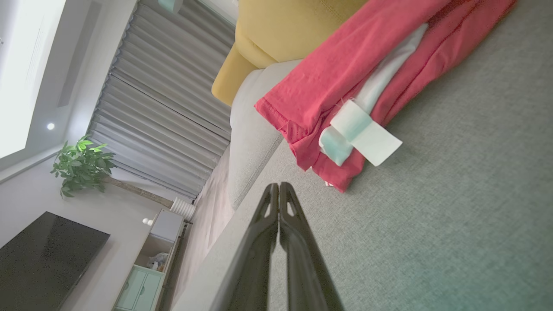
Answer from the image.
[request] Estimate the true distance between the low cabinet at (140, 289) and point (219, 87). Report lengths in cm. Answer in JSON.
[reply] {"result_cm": 233}
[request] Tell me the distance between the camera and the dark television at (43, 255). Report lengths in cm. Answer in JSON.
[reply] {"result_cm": 193}
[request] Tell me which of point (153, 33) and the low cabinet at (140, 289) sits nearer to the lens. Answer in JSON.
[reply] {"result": "low cabinet at (140, 289)"}
